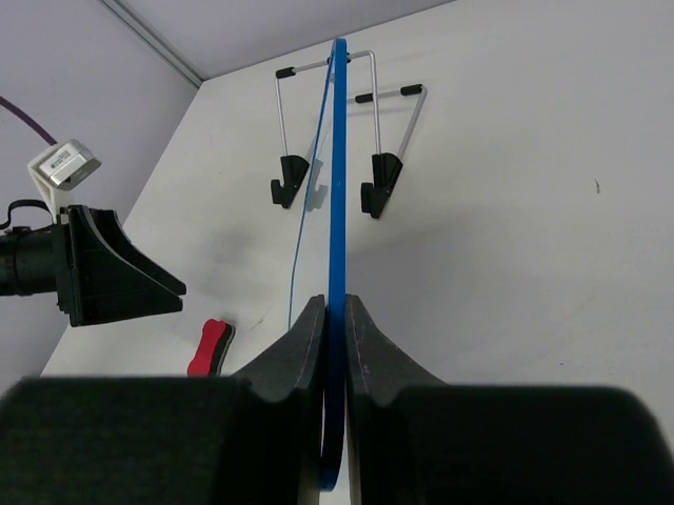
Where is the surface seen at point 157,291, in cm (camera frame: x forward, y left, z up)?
(36.2, 16.0, -3.0)

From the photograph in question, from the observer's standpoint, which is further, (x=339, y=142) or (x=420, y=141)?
(x=420, y=141)

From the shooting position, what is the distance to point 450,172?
41.7 cm

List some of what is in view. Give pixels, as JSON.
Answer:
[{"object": "wire stand", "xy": [385, 177]}, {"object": "whiteboard", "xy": [337, 159]}]

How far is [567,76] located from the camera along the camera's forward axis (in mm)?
391

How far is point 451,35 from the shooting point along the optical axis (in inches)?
20.28

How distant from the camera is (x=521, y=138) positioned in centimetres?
38.7

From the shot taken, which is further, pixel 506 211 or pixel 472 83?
pixel 472 83

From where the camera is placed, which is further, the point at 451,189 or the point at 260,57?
the point at 260,57

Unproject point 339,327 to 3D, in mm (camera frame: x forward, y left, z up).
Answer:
(122, 0, -21)

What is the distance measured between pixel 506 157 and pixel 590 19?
0.561 ft

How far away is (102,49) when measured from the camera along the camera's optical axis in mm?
824

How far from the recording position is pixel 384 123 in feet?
1.657

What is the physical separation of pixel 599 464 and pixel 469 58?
53.1 centimetres

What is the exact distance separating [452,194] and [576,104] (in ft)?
0.441

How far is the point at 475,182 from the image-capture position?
1.293 ft

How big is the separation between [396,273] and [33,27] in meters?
0.816

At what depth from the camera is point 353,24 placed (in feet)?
2.212
